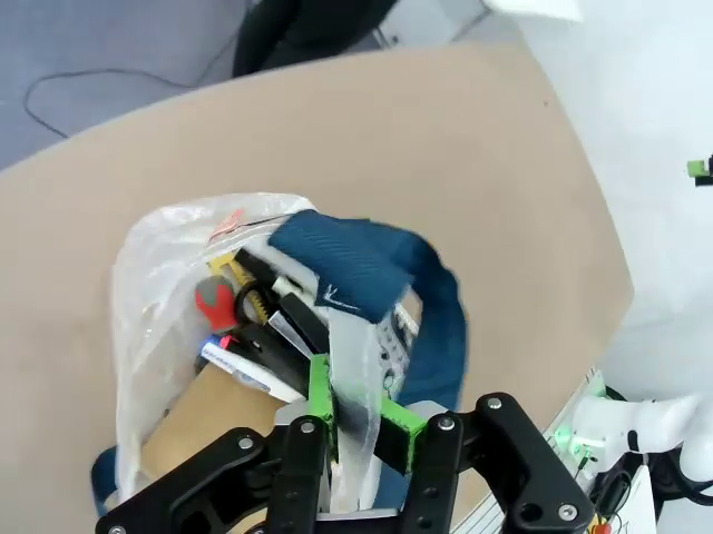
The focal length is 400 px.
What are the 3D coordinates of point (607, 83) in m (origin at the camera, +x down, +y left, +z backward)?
(-0.653, -0.781, -1.014)

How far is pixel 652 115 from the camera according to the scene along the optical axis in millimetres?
943

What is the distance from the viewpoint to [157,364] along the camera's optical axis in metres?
0.30

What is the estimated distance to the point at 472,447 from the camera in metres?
0.11

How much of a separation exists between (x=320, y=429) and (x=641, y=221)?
1441 mm

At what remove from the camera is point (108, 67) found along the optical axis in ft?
3.58

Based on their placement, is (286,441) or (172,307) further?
(172,307)

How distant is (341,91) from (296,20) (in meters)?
0.52

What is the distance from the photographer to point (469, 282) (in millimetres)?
500

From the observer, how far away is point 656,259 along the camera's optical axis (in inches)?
45.23

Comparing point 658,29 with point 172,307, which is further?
point 658,29

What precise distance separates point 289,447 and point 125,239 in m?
0.30

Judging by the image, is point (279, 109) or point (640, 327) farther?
point (640, 327)

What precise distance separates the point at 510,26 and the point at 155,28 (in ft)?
4.37

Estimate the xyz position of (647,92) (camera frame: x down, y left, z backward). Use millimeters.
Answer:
(-600, -874, -921)

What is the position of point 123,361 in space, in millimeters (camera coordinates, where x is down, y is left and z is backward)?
(62, 203, -294)

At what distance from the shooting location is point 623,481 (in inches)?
30.65

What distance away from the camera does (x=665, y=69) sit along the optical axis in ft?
2.71

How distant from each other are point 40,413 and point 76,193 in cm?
20.2

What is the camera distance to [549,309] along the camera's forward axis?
0.57 metres

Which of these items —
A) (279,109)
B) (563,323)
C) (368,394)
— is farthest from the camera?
(563,323)

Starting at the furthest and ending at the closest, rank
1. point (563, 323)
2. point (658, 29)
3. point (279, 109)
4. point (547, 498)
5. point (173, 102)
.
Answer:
point (658, 29) → point (563, 323) → point (279, 109) → point (173, 102) → point (547, 498)

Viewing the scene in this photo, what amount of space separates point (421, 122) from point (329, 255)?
42.2cm
